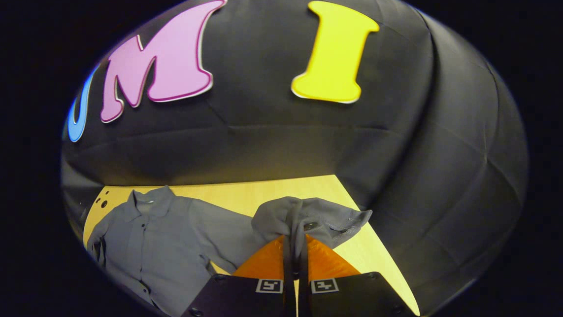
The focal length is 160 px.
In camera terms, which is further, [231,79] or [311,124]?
[311,124]

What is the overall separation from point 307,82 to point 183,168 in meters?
0.415

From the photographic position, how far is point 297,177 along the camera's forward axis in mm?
515

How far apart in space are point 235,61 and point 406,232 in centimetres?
71.9

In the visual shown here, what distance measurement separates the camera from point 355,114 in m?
0.363

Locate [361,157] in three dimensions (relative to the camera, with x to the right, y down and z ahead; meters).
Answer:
(0.257, -0.007, 0.467)

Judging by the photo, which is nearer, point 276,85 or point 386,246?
point 276,85

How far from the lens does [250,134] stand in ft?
1.198

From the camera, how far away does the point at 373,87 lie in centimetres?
31.1

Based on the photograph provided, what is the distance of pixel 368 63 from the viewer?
267 millimetres

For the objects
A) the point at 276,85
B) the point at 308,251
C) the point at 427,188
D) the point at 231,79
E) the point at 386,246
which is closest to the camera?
the point at 308,251

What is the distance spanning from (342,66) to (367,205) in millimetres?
562

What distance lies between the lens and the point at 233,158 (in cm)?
41.3

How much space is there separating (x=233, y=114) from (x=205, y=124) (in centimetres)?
7.2

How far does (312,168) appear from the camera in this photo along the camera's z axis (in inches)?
19.31

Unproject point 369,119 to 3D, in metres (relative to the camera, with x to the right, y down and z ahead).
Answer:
(0.239, -0.128, 0.376)

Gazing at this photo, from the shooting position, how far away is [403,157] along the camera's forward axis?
1.382 feet

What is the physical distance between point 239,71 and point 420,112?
531 millimetres

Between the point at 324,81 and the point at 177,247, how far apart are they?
53.2 cm

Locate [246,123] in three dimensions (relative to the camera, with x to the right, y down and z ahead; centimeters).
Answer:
(-7.9, -8.9, 34.2)

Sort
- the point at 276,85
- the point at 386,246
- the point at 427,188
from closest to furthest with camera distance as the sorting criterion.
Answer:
1. the point at 276,85
2. the point at 427,188
3. the point at 386,246

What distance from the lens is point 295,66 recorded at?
269 millimetres
